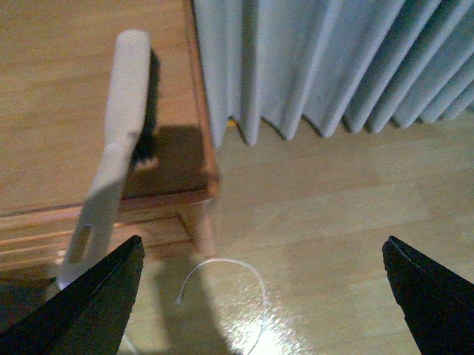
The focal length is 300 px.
- The brush: still ahead of the fingertips after they advance 0.4 m in the direction they face? Reply YES or NO.
- NO
- lateral delta fingertips to the brush
- 0.122 m to the left, approximately.
